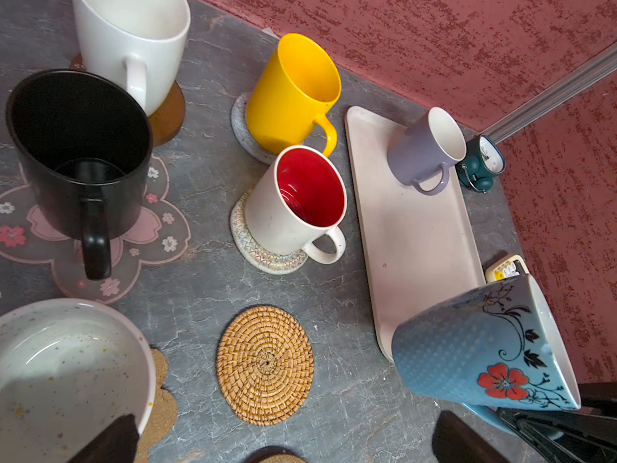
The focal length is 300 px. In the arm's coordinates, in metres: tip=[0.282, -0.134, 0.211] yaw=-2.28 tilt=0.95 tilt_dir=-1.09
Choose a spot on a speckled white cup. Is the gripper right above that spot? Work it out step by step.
Speckled white cup: pixel (54, 370)
Spot straight below the gripper: (173, 406)
Error right in the image ≈ -0.088 m
Error up in the image ≈ 0.024 m
Image right, in the arm's axes = (cos(yaw), sin(yaw)) = (cos(-2.28), sin(-2.28)) = (-0.651, -0.759)
Image up, in the arm's axes = (-sin(yaw), cos(yaw)) = (0.759, -0.651)
Move = error right * image right + error up * image up = -0.088 * (-0.651, -0.759) + 0.024 * (0.759, -0.651) = (0.076, 0.051) m
New position = tip + move = (0.282, -0.134) + (0.076, 0.051) = (0.358, -0.083) m
Distance to move = sqrt(0.076^2 + 0.051^2) = 0.092 m
Lined up (within 0.02 m)? 0.092 >= 0.02, so no
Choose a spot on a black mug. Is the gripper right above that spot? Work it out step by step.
Black mug: pixel (78, 126)
Spot straight below the gripper: (173, 406)
Error right in the image ≈ -0.107 m
Error up in the image ≈ 0.192 m
Image right, in the arm's axes = (cos(yaw), sin(yaw)) = (cos(-2.28), sin(-2.28)) = (-0.651, -0.759)
Image up, in the arm's axes = (-sin(yaw), cos(yaw)) = (0.759, -0.651)
Move = error right * image right + error up * image up = -0.107 * (-0.651, -0.759) + 0.192 * (0.759, -0.651) = (0.215, -0.044) m
New position = tip + move = (0.282, -0.134) + (0.215, -0.044) = (0.497, -0.178) m
Distance to move = sqrt(0.215^2 + (-0.044)^2) = 0.219 m
Lined up (within 0.02 m)? 0.219 >= 0.02, so no
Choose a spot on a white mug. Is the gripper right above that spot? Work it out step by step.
White mug: pixel (120, 40)
Spot straight below the gripper: (173, 406)
Error right in the image ≈ -0.085 m
Error up in the image ≈ 0.230 m
Image right, in the arm's axes = (cos(yaw), sin(yaw)) = (cos(-2.28), sin(-2.28)) = (-0.651, -0.759)
Image up, in the arm's axes = (-sin(yaw), cos(yaw)) = (0.759, -0.651)
Move = error right * image right + error up * image up = -0.085 * (-0.651, -0.759) + 0.230 * (0.759, -0.651) = (0.230, -0.085) m
New position = tip + move = (0.282, -0.134) + (0.230, -0.085) = (0.512, -0.219) m
Distance to move = sqrt(0.230^2 + (-0.085)^2) = 0.245 m
Lined up (within 0.02 m)? 0.245 >= 0.02, so no
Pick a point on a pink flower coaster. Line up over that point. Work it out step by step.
Pink flower coaster: pixel (21, 236)
Spot straight below the gripper: (173, 406)
Error right in the image ≈ -0.133 m
Error up in the image ≈ 0.119 m
Image right, in the arm's axes = (cos(yaw), sin(yaw)) = (cos(-2.28), sin(-2.28)) = (-0.651, -0.759)
Image up, in the arm's axes = (-sin(yaw), cos(yaw)) = (0.759, -0.651)
Move = error right * image right + error up * image up = -0.133 * (-0.651, -0.759) + 0.119 * (0.759, -0.651) = (0.177, 0.023) m
New position = tip + move = (0.282, -0.134) + (0.177, 0.023) = (0.459, -0.111) m
Distance to move = sqrt(0.177^2 + 0.023^2) = 0.178 m
Lined up before the move (within 0.02 m)? 0.178 >= 0.02, so no
